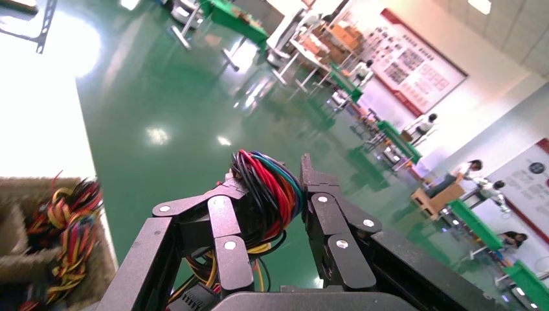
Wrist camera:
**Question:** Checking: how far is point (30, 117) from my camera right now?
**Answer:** 68cm

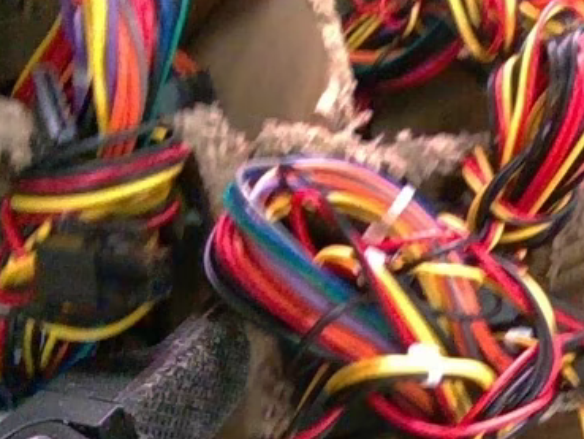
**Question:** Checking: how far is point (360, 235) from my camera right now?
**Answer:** 14cm

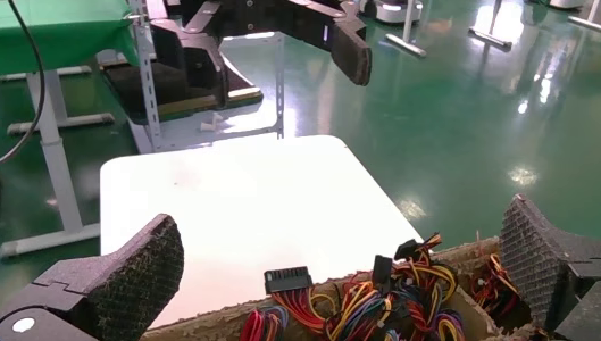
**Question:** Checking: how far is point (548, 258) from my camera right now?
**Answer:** 12cm

